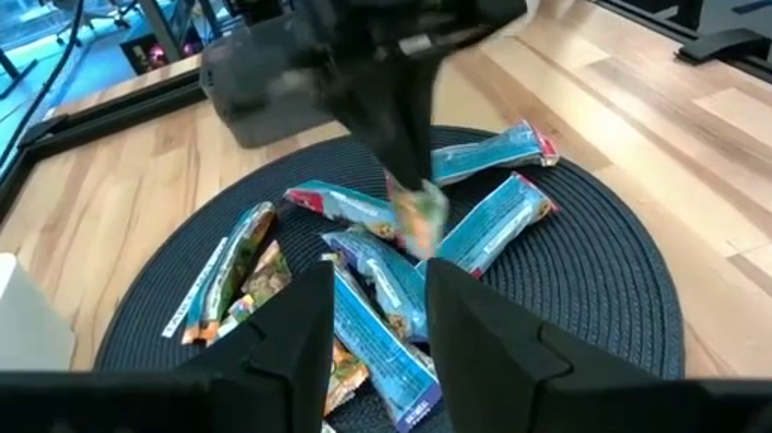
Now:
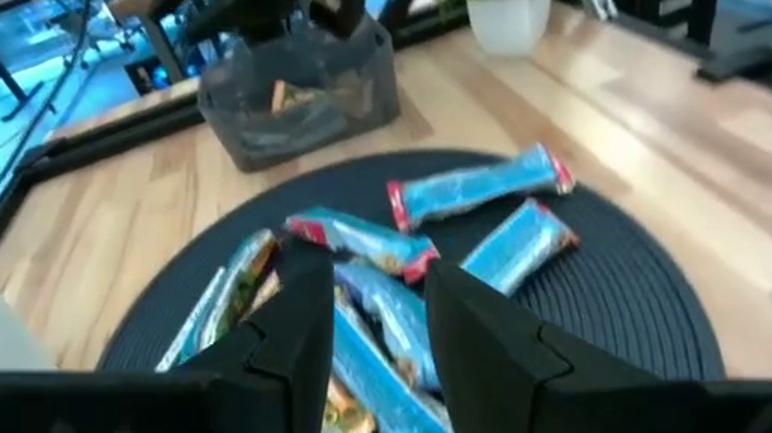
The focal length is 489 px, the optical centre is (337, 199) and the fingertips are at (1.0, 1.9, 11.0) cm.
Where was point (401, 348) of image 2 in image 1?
[392, 305]
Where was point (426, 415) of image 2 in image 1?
[415, 364]
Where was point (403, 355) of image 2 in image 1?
[394, 312]
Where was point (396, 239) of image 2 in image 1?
[390, 209]
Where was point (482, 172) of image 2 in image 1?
[471, 146]
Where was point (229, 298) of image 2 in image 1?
[232, 264]
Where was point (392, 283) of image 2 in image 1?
[385, 248]
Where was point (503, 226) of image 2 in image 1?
[489, 196]
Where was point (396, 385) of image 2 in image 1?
[388, 339]
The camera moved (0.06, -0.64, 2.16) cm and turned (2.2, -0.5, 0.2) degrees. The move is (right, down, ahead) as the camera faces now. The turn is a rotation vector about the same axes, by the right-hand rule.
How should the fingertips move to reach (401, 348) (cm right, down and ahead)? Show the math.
Match in image 1: (392, 305)
Lens distortion: small
With the camera's turn undone = (392, 305) rotated by (-2.2, 0.5, -0.2) degrees = (397, 325)
Disparity in y = 325 − 348 = -23 px
Pixels from centre = 325 − 199 = 126 px
Depth = (focal length × move down − pixels from centre × move ahead) / disparity = (489 × (-0.64) − 126 × 2.16) / (-23) = (-312.96 − 272.16) / (-23) = -585.12 / (-23) = 25.4 cm
Right of the camera = (x − centre x) × depth / focal length = (401 − 337) × 25.4 / 489 = 3.3 cm
Down from the camera = (y − centre y) × depth / focal length = (348 − 199) × 25.4 / 489 = 7.7 cm
Offset = (right, down, depth) − fingertips = (3.3, 7.7, 25.4) − (1.0, 1.9, 11.0) = (2.3, 5.8, 14.4) cm
Would the fingertips close on that exact spot? no
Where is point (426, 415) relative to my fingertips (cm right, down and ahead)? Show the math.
Match in image 1: (415, 364)
Lens distortion: small
With the camera's turn undone = (415, 364) rotated by (-2.2, 0.5, -0.2) degrees = (421, 385)
Disparity in y = 385 − 415 = -30 px
Pixels from centre = 385 − 199 = 186 px
Depth = (focal length × move down − pixels from centre × move ahead) / disparity = (489 × (-0.64) − 186 × 2.16) / (-30) = (-312.96 − 401.76) / (-30) = -714.72 / (-30) = 23.8 cm
Right of the camera = (x − centre x) × depth / focal length = (426 − 337) × 23.8 / 489 = 4.3 cm
Down from the camera = (y − centre y) × depth / focal length = (415 − 199) × 23.8 / 489 = 10.5 cm
Offset = (right, down, depth) − fingertips = (4.3, 10.5, 23.8) − (1.0, 1.9, 11.0) = (3.3, 8.6, 12.8) cm
Would the fingertips close on that exact spot? no
